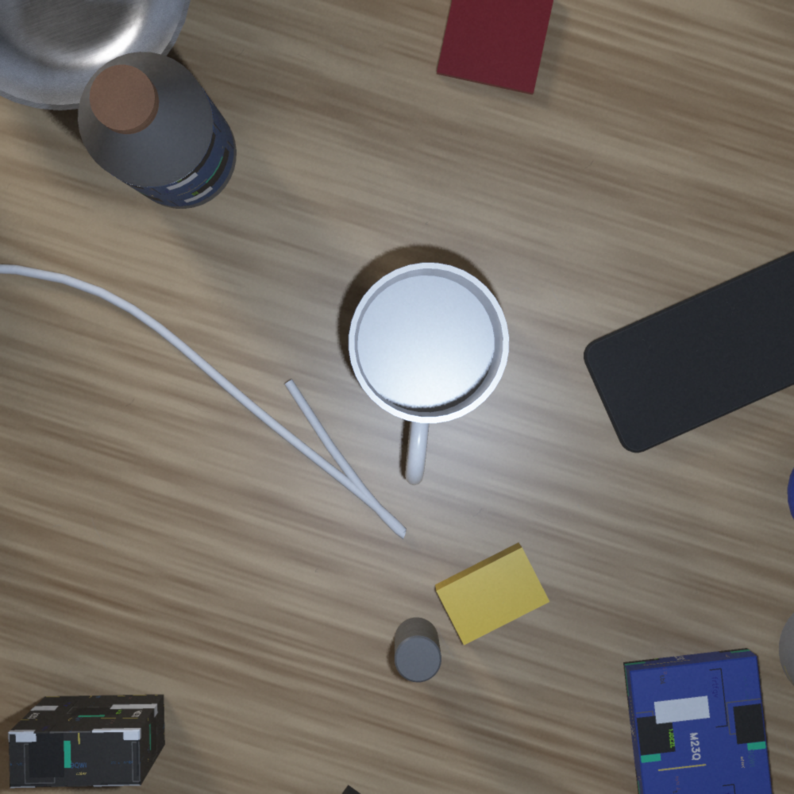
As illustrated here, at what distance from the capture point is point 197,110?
30.07 inches

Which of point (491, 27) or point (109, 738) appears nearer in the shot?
point (109, 738)

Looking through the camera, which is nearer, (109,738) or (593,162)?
(109,738)

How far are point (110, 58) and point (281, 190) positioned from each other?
0.124m

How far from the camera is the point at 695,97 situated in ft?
2.982

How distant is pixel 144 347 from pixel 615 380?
27.6 centimetres

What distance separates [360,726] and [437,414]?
0.199 meters

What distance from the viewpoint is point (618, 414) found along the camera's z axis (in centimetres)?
90.6

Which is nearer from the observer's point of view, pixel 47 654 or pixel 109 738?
pixel 109 738

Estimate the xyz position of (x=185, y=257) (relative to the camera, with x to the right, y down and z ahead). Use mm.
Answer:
(-124, -82, 911)

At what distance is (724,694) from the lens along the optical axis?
89.1 centimetres

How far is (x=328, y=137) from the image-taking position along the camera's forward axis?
0.909m

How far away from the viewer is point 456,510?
3.002 feet

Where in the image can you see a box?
[87,741]

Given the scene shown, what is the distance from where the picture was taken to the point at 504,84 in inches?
35.52

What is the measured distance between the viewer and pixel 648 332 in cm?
90.4

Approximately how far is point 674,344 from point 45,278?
36.8 cm

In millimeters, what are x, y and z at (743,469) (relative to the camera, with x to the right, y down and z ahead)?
(204, 43, 915)
